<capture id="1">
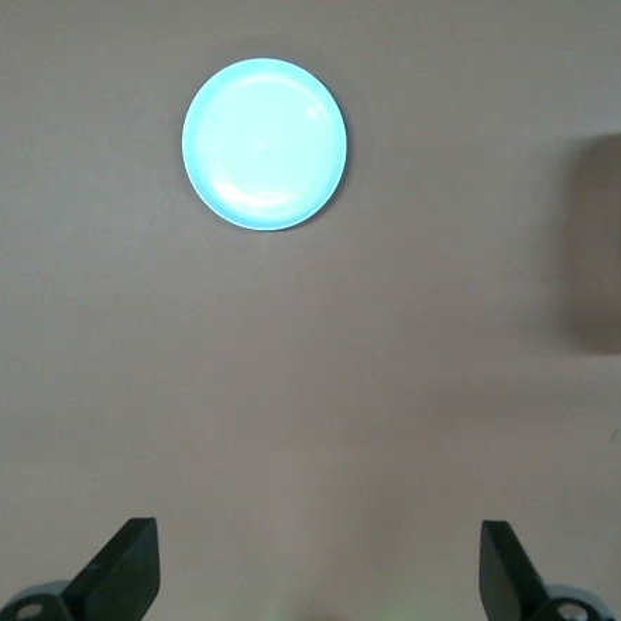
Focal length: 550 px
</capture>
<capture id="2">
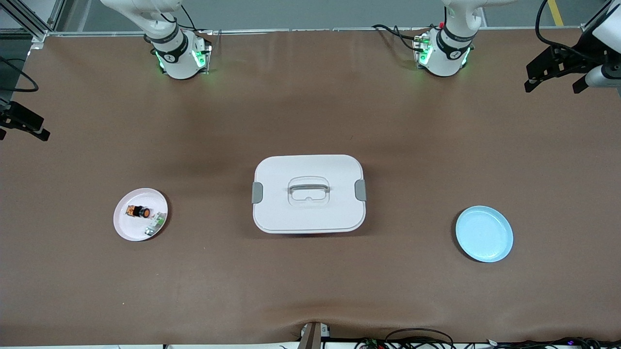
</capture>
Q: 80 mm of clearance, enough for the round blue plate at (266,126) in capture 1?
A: Nope.
